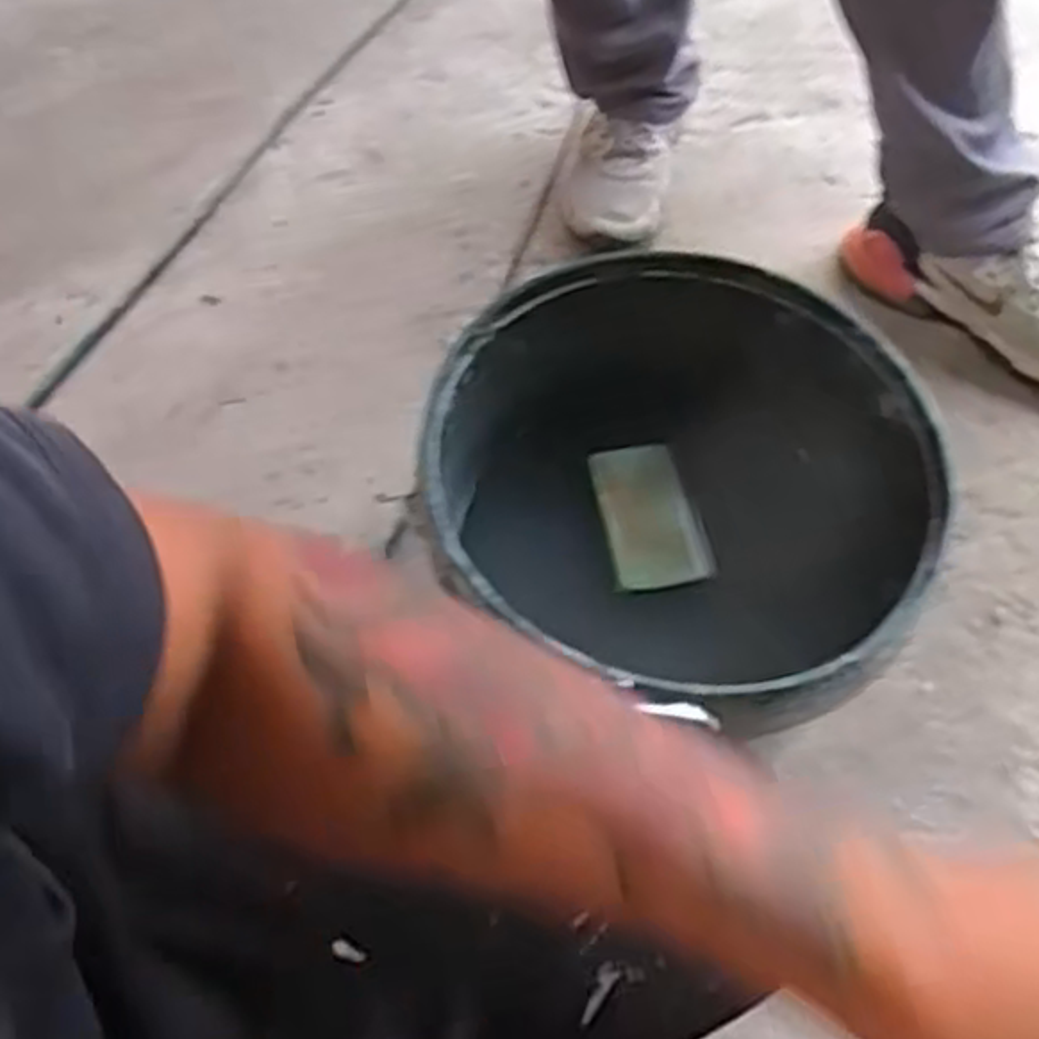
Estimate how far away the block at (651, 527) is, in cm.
81.3
